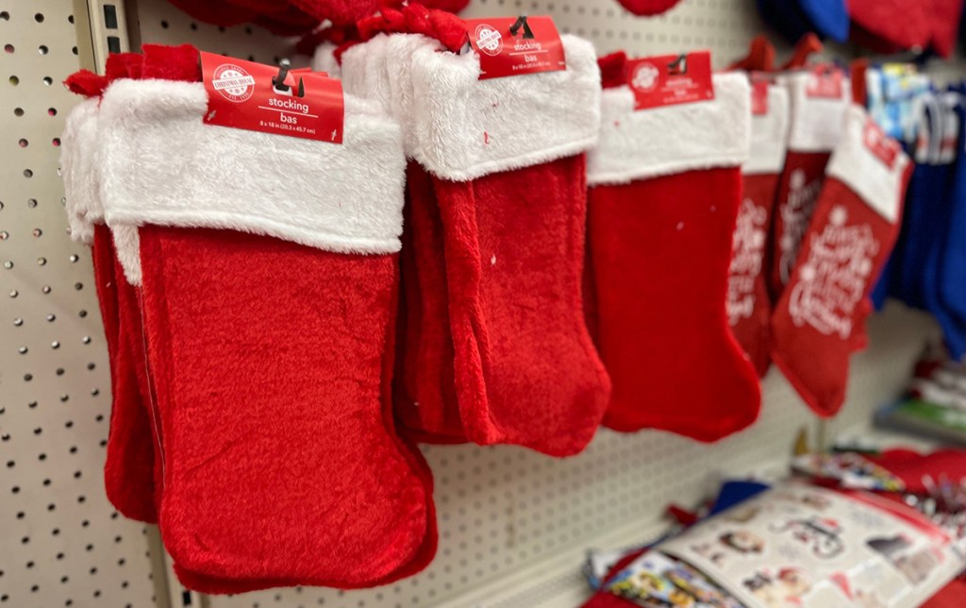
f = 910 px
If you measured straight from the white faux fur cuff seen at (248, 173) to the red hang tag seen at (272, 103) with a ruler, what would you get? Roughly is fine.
56 millimeters.
